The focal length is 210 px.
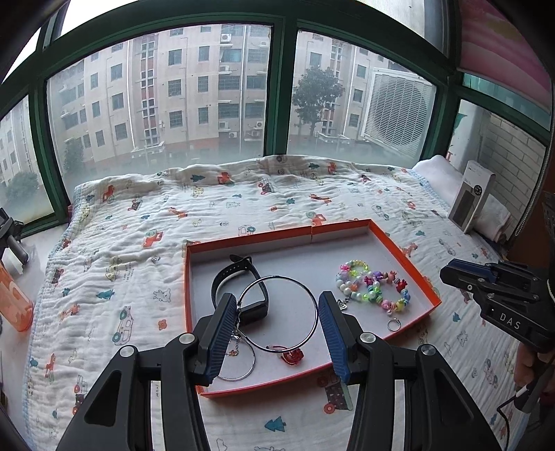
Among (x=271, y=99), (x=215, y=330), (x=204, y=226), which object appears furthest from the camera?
(x=271, y=99)

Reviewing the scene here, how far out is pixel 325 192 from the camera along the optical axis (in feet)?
1.483

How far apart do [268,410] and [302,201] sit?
1.193 ft

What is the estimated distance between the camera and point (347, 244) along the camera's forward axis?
335mm

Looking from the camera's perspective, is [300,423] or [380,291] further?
[380,291]

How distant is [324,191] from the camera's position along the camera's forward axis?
454 millimetres

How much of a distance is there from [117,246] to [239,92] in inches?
15.62

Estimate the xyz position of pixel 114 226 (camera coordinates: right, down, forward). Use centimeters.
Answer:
(-31.1, -2.9, 31.9)

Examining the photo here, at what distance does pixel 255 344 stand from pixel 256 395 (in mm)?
56

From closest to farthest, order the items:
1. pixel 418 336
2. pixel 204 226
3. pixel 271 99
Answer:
1. pixel 418 336
2. pixel 204 226
3. pixel 271 99

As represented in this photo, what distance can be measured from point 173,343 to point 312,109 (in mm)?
549

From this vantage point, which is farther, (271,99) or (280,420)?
(271,99)

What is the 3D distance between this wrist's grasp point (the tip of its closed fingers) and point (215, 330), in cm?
5.3

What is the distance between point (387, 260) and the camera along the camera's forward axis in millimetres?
311

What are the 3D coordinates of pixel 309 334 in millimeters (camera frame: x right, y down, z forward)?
(33, 96, 204)

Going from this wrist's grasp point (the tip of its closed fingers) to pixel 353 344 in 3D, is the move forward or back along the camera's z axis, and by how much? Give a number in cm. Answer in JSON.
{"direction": "back", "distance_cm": 6.2}

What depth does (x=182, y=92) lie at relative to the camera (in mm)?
343

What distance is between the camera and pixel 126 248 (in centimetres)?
28.4

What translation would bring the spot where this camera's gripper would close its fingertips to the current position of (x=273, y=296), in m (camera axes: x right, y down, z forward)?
(-0.005, 0.032, 0.123)

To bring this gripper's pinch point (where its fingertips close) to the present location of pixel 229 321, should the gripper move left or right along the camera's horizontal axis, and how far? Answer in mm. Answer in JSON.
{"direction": "left", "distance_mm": 25}

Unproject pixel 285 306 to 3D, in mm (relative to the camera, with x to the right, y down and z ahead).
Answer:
(8, 76, 244)

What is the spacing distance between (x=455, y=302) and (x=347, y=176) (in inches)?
15.88

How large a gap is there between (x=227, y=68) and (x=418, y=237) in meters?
0.537

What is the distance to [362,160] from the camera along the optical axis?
0.601m

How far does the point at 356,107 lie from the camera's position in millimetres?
480

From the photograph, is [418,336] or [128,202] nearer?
[418,336]

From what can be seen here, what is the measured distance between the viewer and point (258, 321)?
0.226 meters
